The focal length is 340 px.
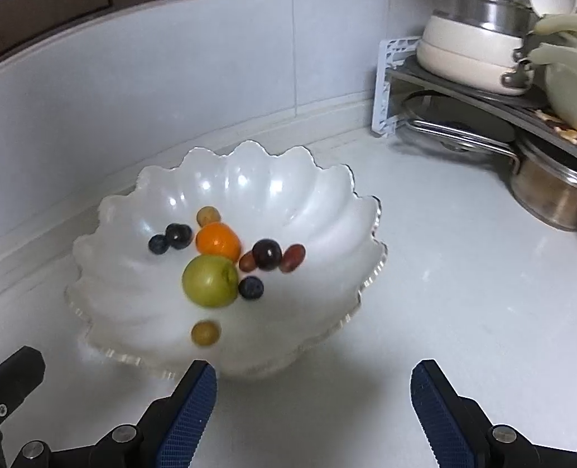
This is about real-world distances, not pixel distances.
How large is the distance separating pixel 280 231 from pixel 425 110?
1.305 ft

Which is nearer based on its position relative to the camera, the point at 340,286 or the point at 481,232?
the point at 340,286

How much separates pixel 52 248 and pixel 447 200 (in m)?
0.515

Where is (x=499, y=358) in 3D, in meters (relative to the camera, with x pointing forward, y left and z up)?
(0.245, -0.184, -0.106)

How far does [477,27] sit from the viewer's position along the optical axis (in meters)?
0.328

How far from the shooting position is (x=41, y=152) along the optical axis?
0.314m

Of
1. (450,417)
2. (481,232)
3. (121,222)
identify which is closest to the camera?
(450,417)

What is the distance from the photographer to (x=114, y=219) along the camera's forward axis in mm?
329

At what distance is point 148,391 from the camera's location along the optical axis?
0.247 m

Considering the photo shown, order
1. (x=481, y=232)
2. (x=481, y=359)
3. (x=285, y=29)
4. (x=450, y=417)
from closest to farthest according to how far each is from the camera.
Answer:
1. (x=450, y=417)
2. (x=481, y=359)
3. (x=481, y=232)
4. (x=285, y=29)

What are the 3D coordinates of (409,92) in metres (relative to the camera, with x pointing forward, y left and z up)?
(0.528, -0.201, 0.248)

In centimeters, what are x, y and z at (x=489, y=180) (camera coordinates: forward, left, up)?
(45.0, -29.7, 8.7)

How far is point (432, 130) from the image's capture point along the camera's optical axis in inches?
16.25

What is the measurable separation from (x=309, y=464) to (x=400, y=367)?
0.350ft

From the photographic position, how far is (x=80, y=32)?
0.884ft

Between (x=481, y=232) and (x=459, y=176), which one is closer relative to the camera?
(x=481, y=232)

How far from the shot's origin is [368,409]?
22.8 cm

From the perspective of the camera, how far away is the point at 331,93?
51.4 centimetres

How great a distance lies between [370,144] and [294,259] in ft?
0.955

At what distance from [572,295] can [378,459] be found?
0.289m

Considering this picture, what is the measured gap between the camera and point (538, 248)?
342mm

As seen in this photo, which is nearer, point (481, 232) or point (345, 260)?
point (345, 260)

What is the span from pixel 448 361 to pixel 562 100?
35.4cm
